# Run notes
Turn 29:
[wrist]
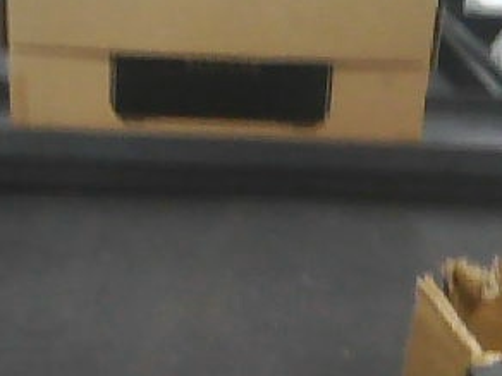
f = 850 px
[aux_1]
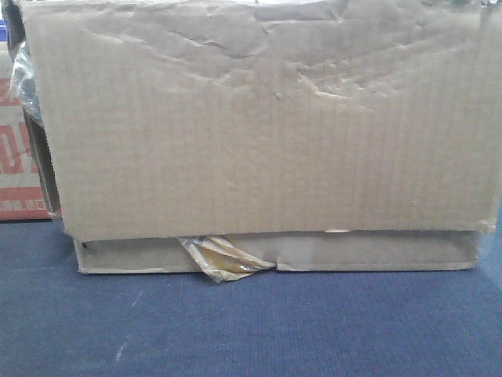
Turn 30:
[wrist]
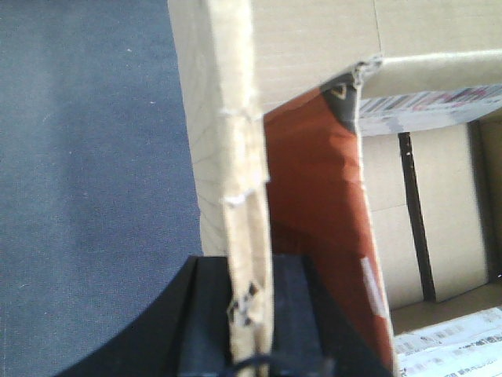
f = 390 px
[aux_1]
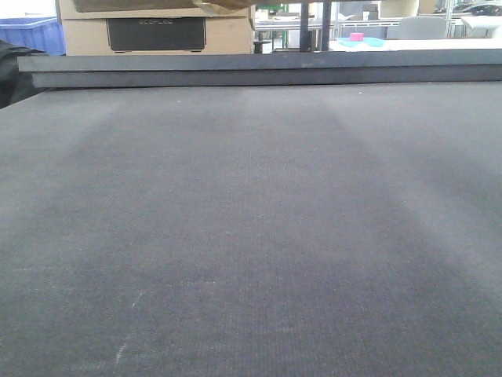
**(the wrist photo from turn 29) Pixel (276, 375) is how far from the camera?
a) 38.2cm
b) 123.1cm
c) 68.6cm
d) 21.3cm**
c) 68.6cm

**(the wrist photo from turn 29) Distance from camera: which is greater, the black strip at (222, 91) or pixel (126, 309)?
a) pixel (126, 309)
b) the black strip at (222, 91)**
b) the black strip at (222, 91)

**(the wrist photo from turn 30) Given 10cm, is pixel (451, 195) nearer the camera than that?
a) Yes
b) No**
b) No

